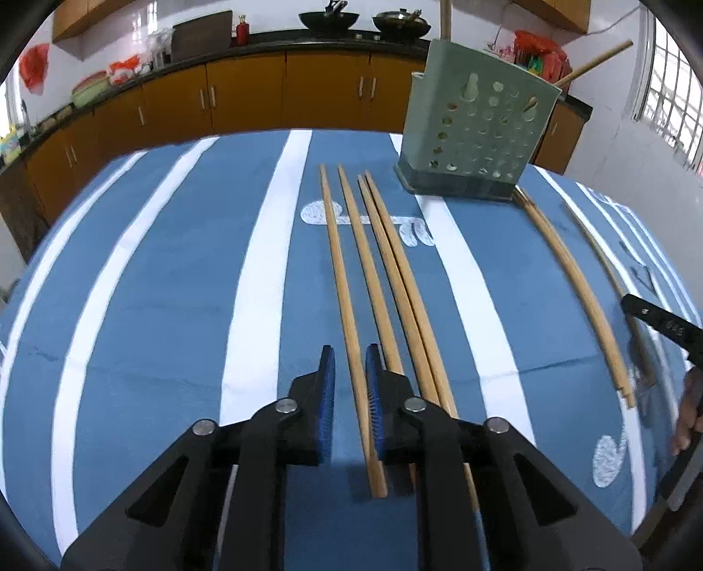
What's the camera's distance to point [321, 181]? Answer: 233 millimetres
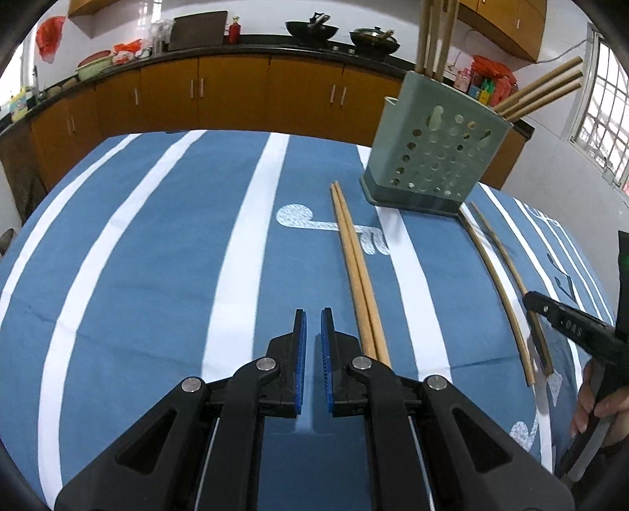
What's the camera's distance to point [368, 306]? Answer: 158 millimetres
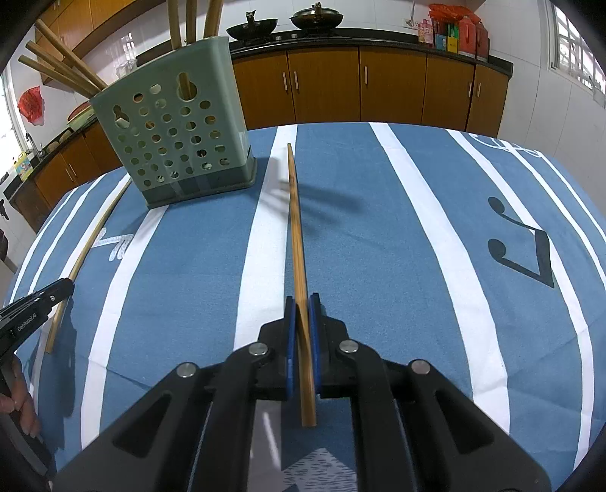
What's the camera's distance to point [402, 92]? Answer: 1044 millimetres
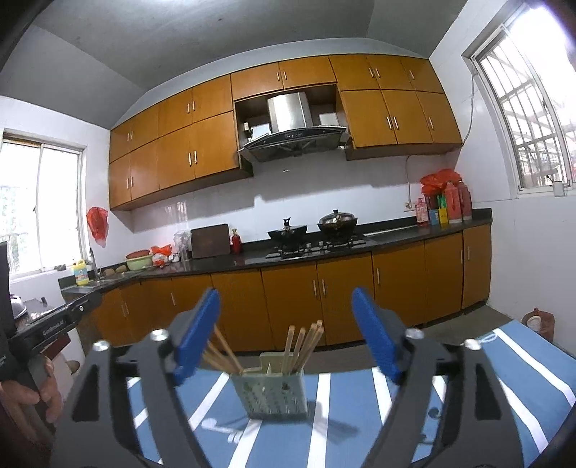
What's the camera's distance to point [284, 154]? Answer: 1904 millimetres
